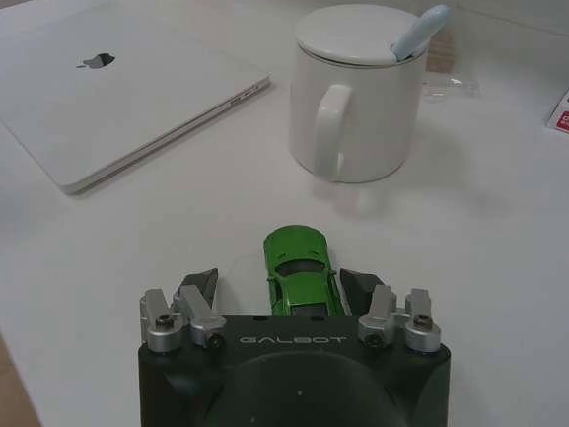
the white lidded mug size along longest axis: 0.12 meters
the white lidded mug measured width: 0.08 meters
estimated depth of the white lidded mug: 0.22 meters
